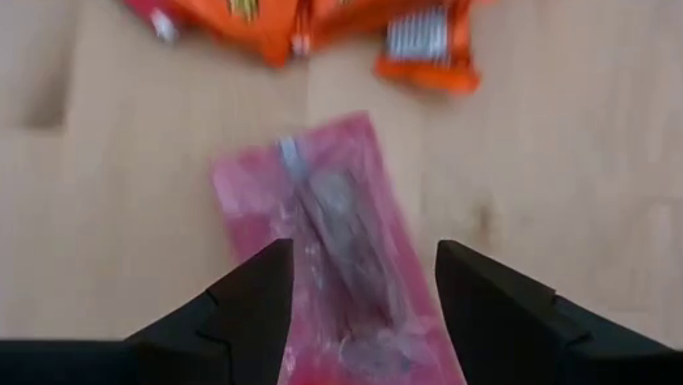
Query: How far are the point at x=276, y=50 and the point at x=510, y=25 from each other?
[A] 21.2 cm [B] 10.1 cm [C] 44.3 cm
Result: B
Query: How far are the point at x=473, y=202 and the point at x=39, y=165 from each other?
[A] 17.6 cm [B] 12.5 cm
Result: A
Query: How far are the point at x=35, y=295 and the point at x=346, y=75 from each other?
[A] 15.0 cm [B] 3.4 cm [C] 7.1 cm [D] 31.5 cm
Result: A
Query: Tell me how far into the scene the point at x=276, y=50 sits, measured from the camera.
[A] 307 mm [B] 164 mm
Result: B
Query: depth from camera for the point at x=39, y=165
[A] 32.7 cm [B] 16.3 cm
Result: B
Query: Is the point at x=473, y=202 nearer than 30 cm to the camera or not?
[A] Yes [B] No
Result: A
